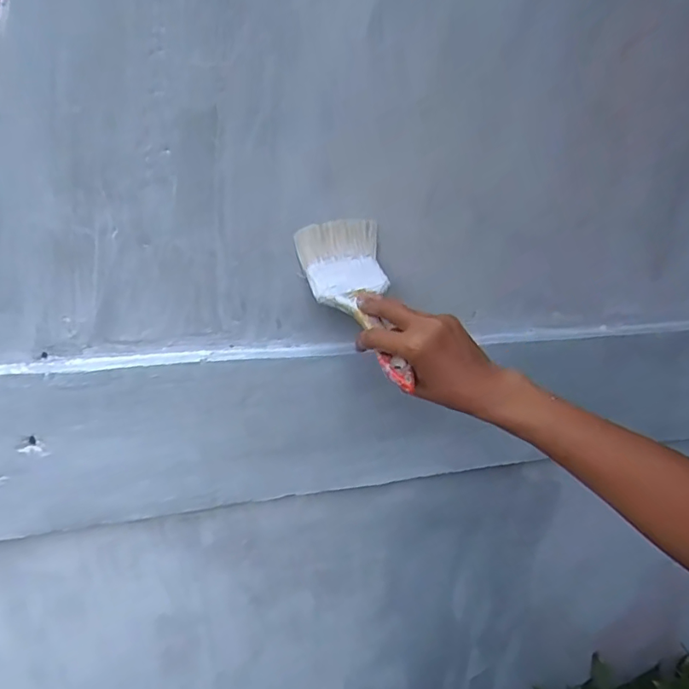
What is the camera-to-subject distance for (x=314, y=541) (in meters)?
0.707

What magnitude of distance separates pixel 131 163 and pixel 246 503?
404mm

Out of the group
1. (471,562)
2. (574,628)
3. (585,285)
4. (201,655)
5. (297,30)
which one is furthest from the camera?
(574,628)

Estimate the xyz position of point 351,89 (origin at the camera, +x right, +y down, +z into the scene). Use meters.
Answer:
(0.007, -0.235, 0.474)

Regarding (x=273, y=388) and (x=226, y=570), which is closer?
(x=273, y=388)

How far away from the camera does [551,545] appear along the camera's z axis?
2.866 feet

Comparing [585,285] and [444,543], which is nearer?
[585,285]

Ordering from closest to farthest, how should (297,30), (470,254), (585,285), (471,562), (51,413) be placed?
1. (297,30)
2. (51,413)
3. (470,254)
4. (585,285)
5. (471,562)

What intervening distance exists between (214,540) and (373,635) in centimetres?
35.1

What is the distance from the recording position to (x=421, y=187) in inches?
20.83

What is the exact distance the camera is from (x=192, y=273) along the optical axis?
0.504 meters

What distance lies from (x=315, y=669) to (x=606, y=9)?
0.959 meters

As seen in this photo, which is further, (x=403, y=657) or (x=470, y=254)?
(x=403, y=657)

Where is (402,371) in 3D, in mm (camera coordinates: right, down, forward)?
(50, 23, 437)

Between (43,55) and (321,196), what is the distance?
24.8cm

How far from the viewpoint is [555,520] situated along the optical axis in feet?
2.721

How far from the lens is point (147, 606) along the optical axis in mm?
671

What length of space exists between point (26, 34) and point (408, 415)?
51.4cm

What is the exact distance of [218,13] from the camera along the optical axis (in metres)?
0.419

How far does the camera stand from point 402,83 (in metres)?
0.479

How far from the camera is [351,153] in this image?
1.635ft

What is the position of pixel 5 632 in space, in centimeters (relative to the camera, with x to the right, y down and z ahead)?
(-41.7, 35.4, 63.3)

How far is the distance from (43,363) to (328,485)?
1.175 ft
